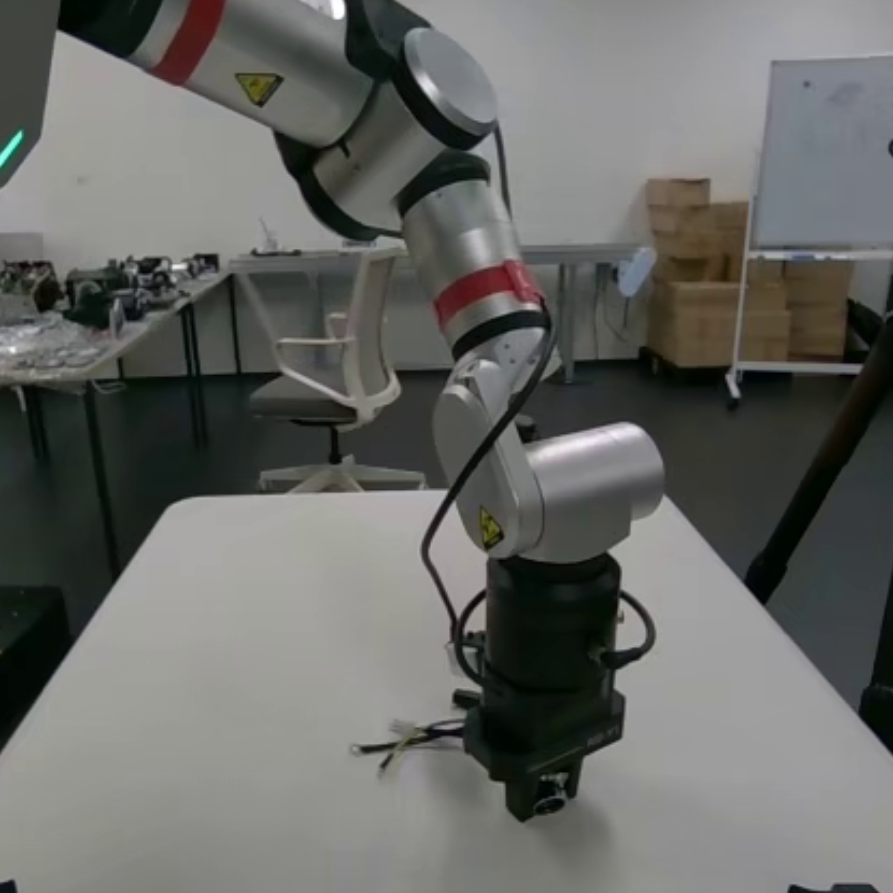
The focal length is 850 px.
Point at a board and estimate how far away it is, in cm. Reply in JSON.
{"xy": [825, 160], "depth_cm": 399.5}
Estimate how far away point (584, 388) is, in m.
4.781
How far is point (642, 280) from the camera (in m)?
4.887
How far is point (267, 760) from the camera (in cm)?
68.5
